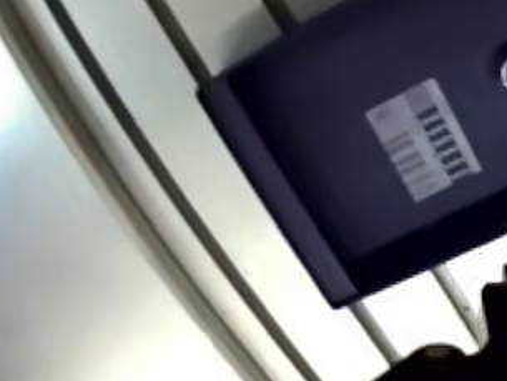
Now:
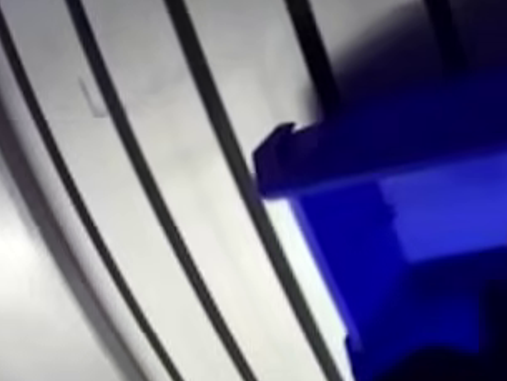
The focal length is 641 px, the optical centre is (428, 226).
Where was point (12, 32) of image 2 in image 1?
[304, 348]
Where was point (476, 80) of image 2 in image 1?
out of view
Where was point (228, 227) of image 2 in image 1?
out of view
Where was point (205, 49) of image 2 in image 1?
hidden
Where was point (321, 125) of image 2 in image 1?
out of view
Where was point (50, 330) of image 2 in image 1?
out of view
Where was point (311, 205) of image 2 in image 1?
out of view
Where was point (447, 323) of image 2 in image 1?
out of view
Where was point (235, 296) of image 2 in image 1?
out of view
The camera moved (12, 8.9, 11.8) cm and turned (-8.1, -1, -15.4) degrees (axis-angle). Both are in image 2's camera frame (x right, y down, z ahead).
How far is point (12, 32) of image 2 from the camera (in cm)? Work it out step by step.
In image 1: (304, 348)
Lens distortion: too large to triangulate
Depth by eye: about 24.0 cm
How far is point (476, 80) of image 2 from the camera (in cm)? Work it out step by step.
In image 1: out of view, so can't triangulate
Depth by eye: about 21.1 cm
